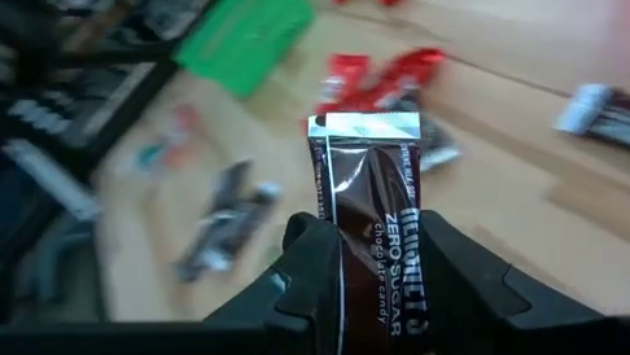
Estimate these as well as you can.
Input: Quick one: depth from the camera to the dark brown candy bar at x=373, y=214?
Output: ~10.1 cm
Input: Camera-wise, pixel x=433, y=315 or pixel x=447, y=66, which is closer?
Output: pixel x=433, y=315
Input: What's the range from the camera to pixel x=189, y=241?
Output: ~40.0 cm
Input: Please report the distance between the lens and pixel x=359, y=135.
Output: ~11.0 cm
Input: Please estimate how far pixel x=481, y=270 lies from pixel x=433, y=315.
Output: ~2.0 cm
